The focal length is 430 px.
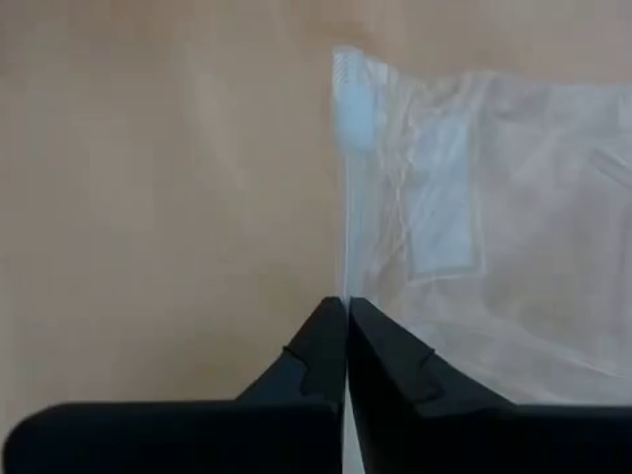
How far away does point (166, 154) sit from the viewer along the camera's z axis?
159 millimetres

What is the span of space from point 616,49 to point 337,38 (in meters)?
0.116

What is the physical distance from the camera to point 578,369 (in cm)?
15.6

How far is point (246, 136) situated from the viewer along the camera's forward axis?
16.3 centimetres

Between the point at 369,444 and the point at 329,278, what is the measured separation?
79 mm

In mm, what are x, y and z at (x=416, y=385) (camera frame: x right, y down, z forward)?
(15, 22, 62)

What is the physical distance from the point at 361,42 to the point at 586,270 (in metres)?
0.124

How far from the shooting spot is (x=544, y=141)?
168 millimetres

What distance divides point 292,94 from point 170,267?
8.1 cm

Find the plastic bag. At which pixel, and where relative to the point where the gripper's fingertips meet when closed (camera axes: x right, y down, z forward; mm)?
(511,225), offset (66, -23, 53)

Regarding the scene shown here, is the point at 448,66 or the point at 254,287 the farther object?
the point at 448,66

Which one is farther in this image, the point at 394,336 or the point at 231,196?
the point at 231,196

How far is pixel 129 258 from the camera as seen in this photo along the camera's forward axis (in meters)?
0.152

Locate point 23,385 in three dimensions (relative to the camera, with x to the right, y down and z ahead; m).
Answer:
(-0.101, 0.051, 0.142)

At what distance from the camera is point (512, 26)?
178 mm

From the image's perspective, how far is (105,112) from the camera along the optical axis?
0.161 metres

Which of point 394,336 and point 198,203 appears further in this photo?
point 198,203

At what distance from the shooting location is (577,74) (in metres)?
0.176
